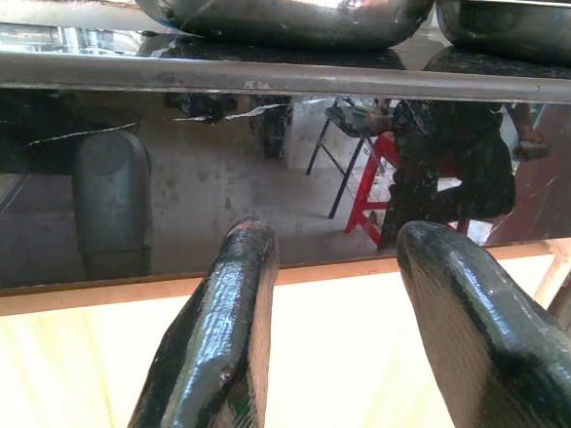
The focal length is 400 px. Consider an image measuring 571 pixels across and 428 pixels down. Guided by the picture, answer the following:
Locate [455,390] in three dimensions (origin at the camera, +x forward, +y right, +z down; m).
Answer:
(0.071, 0.031, 0.032)

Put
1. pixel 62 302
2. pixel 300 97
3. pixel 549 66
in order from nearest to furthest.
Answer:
1. pixel 300 97
2. pixel 62 302
3. pixel 549 66

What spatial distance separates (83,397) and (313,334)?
0.148 metres

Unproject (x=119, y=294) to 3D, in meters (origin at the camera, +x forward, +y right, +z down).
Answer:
(0.210, -0.088, 0.043)

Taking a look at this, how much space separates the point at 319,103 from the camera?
0.171m

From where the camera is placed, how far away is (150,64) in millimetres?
149

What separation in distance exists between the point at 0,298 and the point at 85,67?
0.423 feet

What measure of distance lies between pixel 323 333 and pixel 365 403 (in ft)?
0.347

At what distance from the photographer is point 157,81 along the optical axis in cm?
15.2

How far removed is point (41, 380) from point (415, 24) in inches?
11.43

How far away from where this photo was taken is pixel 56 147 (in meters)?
0.156

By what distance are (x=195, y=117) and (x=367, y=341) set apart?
7.94 inches

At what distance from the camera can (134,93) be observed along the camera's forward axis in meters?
0.152

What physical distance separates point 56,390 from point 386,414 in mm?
260

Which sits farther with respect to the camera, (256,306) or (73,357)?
(73,357)

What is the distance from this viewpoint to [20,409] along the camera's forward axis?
0.788 ft

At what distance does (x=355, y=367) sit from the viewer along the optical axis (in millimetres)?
294

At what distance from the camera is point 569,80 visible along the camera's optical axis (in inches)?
7.76

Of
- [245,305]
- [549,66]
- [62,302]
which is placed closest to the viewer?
[245,305]

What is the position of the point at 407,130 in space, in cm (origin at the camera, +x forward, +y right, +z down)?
(18.9, 5.9, -4.1)

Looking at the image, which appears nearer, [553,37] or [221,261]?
[221,261]

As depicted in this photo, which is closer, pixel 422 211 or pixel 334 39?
pixel 334 39

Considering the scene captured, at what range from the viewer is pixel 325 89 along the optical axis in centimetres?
16.9
